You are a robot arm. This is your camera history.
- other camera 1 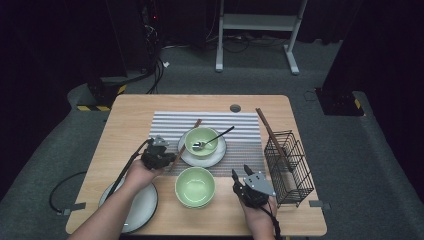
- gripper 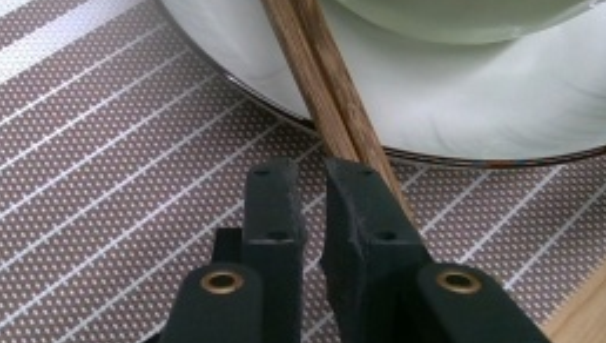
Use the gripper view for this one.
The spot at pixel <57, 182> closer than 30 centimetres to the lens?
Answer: Yes.
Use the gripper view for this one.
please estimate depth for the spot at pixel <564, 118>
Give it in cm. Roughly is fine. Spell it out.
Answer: Fifteen centimetres.
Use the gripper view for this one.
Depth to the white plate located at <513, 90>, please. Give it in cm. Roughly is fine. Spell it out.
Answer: Sixteen centimetres.
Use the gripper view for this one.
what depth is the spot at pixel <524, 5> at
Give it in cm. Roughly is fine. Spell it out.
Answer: Twelve centimetres.
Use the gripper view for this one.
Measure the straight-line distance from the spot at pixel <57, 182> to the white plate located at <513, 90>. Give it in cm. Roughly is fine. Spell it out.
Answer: Fourteen centimetres.
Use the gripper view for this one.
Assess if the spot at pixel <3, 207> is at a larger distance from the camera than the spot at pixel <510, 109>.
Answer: No.
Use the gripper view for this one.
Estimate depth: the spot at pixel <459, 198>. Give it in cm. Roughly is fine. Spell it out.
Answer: Fifteen centimetres.
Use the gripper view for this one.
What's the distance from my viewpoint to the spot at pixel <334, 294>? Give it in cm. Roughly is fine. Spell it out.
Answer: Nine centimetres.
